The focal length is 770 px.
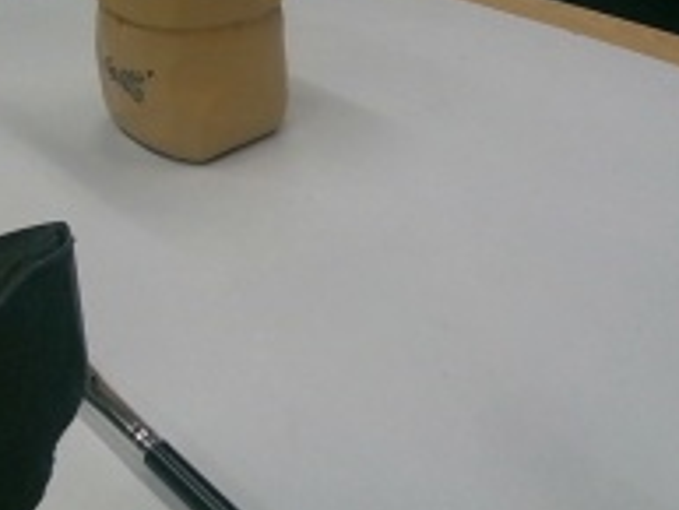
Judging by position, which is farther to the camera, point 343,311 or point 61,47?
point 61,47

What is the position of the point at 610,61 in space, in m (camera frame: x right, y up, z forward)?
(0.150, 0.107, 0.409)

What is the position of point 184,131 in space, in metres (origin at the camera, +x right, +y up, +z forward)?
(-0.062, 0.050, 0.309)

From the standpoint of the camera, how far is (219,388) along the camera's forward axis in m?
0.221

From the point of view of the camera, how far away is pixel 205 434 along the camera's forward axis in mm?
208

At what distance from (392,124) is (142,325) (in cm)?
15.9

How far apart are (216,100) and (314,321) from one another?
11.1cm

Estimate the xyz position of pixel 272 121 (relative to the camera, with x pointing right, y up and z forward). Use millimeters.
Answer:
(-29, 58, 331)

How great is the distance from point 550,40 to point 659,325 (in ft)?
0.802

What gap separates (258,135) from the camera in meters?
0.328

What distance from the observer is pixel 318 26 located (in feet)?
1.472

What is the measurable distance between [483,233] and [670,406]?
9.3 centimetres

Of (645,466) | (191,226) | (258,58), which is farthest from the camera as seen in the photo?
(258,58)

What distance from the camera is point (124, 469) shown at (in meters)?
0.198

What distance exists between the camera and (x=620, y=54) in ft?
1.374

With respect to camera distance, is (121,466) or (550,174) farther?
(550,174)

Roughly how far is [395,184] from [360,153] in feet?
0.096

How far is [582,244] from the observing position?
276 millimetres

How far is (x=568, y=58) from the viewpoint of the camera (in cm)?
41.5

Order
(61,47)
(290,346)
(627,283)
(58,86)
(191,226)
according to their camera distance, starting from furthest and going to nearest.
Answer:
(61,47), (58,86), (191,226), (627,283), (290,346)

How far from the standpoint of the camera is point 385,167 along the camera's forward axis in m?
0.320

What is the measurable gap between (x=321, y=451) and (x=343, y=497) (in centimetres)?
1.5

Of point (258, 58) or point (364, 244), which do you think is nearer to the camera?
point (364, 244)
